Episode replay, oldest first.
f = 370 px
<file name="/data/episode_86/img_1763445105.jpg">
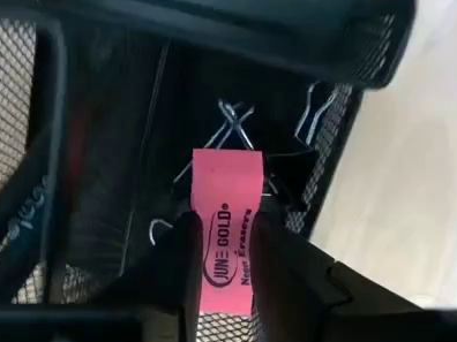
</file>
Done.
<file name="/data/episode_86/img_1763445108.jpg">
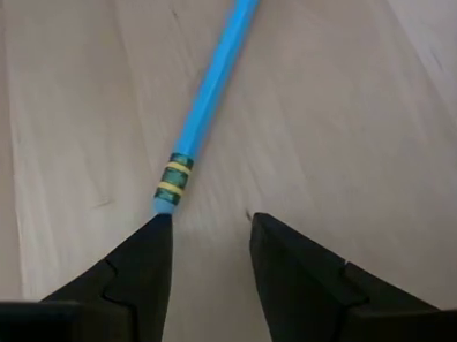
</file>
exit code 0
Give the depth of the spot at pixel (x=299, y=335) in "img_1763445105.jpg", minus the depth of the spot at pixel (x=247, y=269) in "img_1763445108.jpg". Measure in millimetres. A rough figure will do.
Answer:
-47 mm.
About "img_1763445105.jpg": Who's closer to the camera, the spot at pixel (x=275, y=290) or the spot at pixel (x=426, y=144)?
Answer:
The spot at pixel (x=275, y=290).
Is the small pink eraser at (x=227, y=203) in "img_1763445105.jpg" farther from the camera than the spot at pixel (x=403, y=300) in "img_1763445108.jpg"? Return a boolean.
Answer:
True
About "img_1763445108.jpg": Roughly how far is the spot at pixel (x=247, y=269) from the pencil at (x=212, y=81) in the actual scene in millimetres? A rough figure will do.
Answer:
61 mm.
